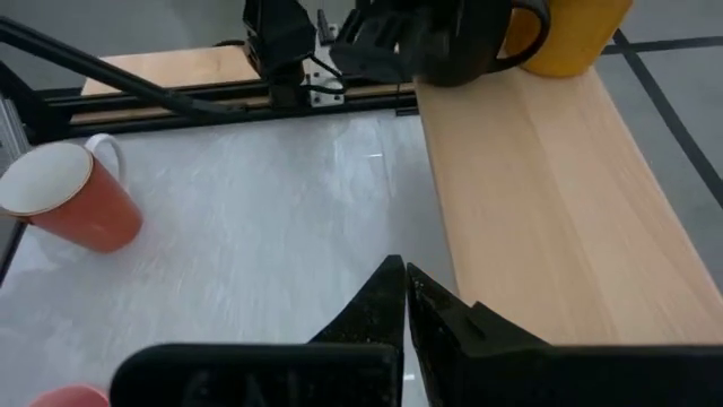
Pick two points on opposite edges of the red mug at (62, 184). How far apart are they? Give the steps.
Physical span ≈ 11.4 cm
Edges: (51, 144), (80, 244)
Span in pixels = √((80 - 51)² + (244 - 144)²) = 104 px
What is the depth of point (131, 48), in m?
1.960
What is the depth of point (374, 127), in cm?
55.4
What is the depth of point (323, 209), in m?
0.489
